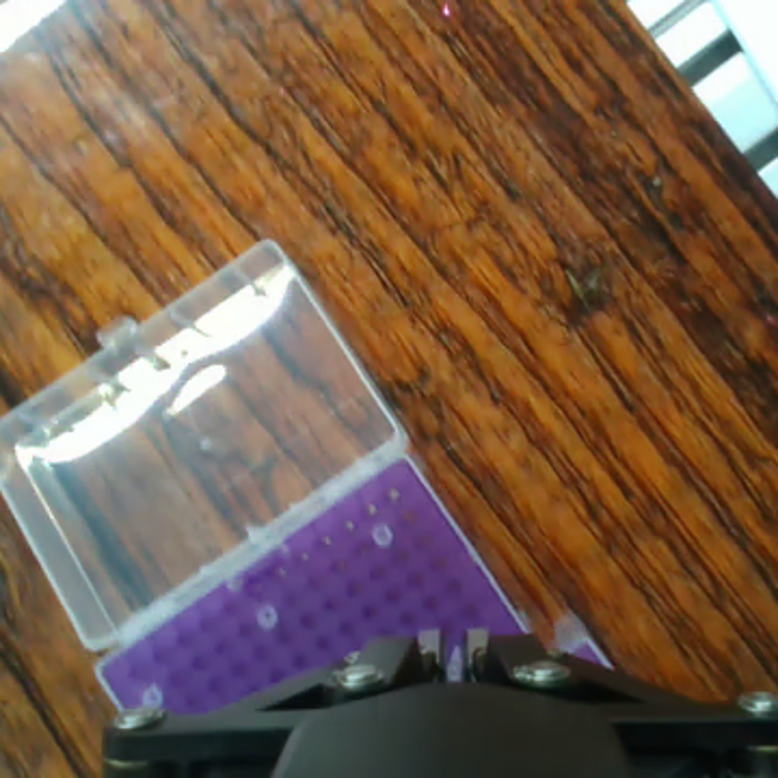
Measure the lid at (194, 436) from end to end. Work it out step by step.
Real size ≈ 12.7 cm
Endpoints: (30, 547), (339, 340)
Apparent size = √((339 − 30)² + (547 − 340)²) = 372 px
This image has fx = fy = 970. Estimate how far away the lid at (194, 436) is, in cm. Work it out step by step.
Depth = focal length × real size / apparent size = 970 × 12.7 / 372 = 33.1 cm
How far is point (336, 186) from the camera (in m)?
0.36
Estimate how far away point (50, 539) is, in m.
0.34
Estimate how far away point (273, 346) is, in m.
0.36
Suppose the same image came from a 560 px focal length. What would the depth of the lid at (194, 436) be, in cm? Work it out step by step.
Depth = focal length × real size / apparent size = 560 × 12.7 / 372 = 19.1 cm
